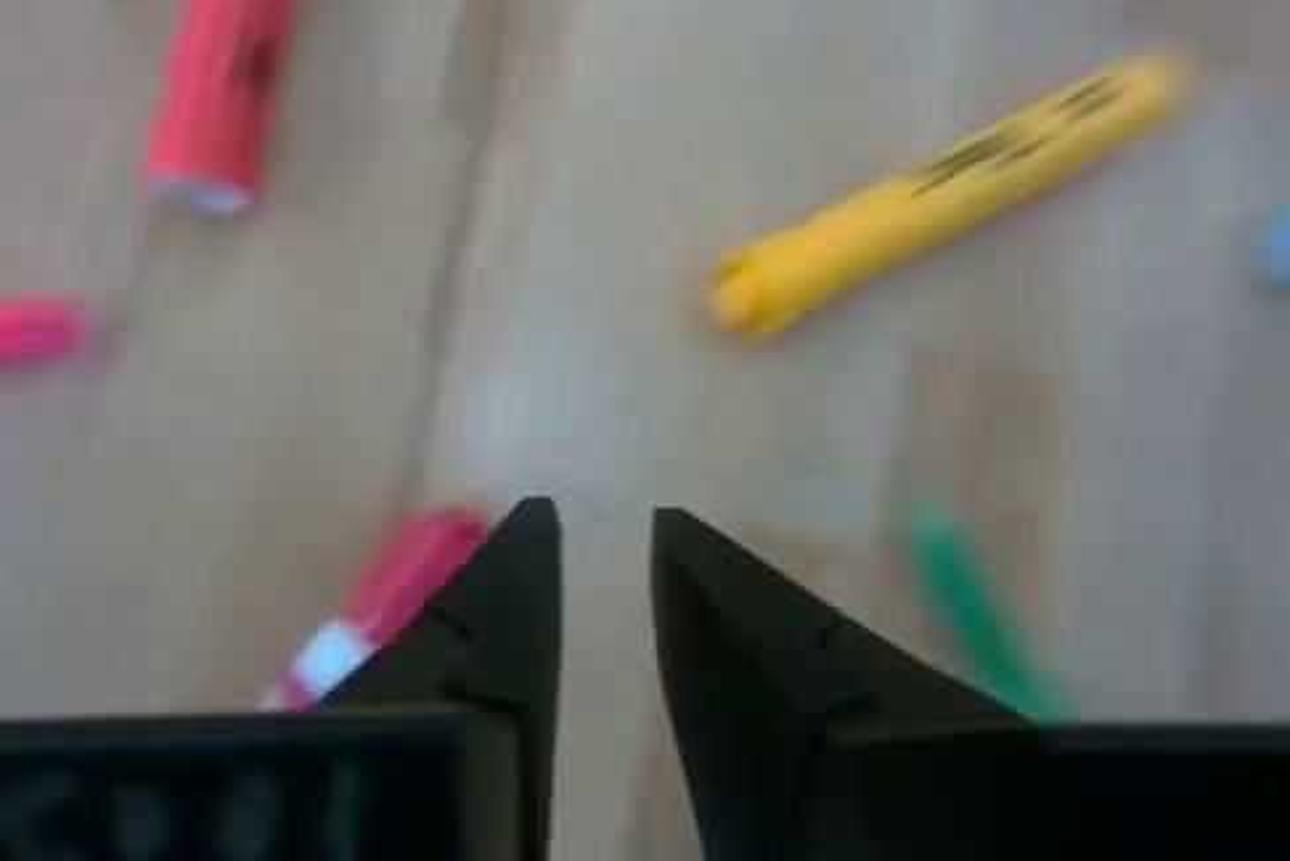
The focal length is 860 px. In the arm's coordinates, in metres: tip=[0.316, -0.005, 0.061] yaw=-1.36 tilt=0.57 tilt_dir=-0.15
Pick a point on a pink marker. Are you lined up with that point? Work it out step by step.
Pink marker: pixel (438, 539)
Going straight down, the gripper lands at: (533, 543)
Error right in the picture ~ -0.018 m
Error up in the picture ~ 0.001 m
Picture right, in the arm's axes = (cos(yaw), sin(yaw)) = (cos(-1.36), sin(-1.36)) = (0.209, -0.978)
Picture up, in the arm's axes = (-sin(yaw), cos(yaw)) = (0.978, 0.209)
Move = error right * picture right + error up * picture up = -0.018 * (0.209, -0.978) + 0.001 * (0.978, 0.209) = (-0.003, 0.018) m
New position = tip + move = (0.316, -0.005) + (-0.003, 0.018) = (0.313, 0.013) m
Length of the move = sqrt((-0.003)**2 + 0.018**2) = 0.018 m
Lined up (within 0.02 m)? 0.018 < 0.02, so yes
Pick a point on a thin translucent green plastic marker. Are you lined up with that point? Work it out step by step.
Thin translucent green plastic marker: pixel (957, 586)
Going straight down, the gripper lands at: (533, 543)
Error right in the picture ~ 0.090 m
Error up in the picture ~ -0.009 m
Picture right, in the arm's axes = (cos(yaw), sin(yaw)) = (cos(-1.36), sin(-1.36)) = (0.209, -0.978)
Picture up, in the arm's axes = (-sin(yaw), cos(yaw)) = (0.978, 0.209)
Move = error right * picture right + error up * picture up = 0.090 * (0.209, -0.978) + (-0.009) * (0.978, 0.209) = (0.010, -0.090) m
New position = tip + move = (0.316, -0.005) + (0.010, -0.090) = (0.326, -0.095) m
Length of the move = sqrt(0.010**2 + (-0.090)**2) = 0.091 m
Lined up (within 0.02 m)? 0.091 >= 0.02, so no
